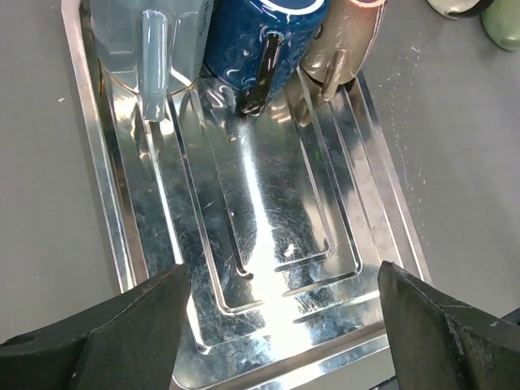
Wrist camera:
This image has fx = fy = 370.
Question: Current distance from fingertips to the blue mug?
Answer: The distance from the fingertips to the blue mug is 7.6 inches.

